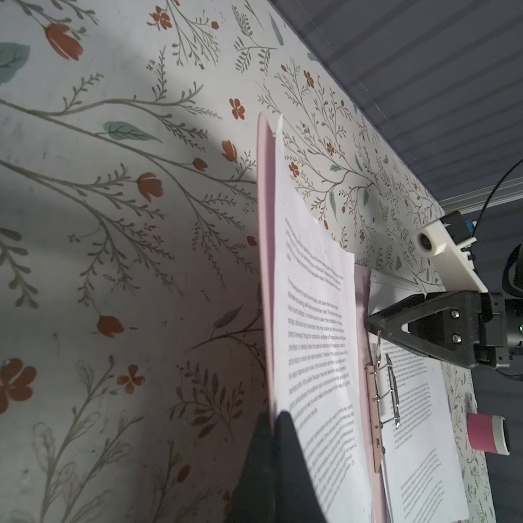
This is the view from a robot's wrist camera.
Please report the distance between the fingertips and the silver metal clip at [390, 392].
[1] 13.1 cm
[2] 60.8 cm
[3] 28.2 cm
[3] 28.2 cm
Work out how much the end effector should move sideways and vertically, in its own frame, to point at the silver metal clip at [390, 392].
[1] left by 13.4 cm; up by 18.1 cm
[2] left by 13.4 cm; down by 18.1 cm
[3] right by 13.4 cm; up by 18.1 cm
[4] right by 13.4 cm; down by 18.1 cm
[4] right by 13.4 cm; down by 18.1 cm
